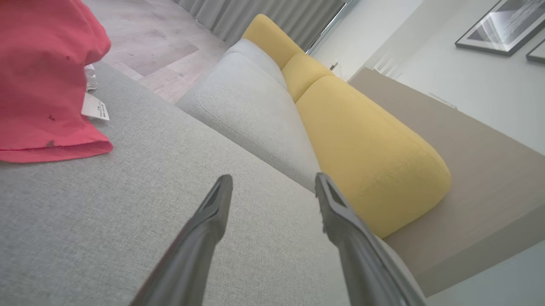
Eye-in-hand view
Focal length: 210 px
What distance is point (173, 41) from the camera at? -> 1.76m
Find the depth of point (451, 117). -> 0.90m
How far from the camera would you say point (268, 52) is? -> 2.59m
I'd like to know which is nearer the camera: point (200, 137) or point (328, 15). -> point (200, 137)
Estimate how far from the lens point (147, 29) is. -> 1.57m
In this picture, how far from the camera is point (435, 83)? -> 1.40m
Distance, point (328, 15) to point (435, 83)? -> 2.52m
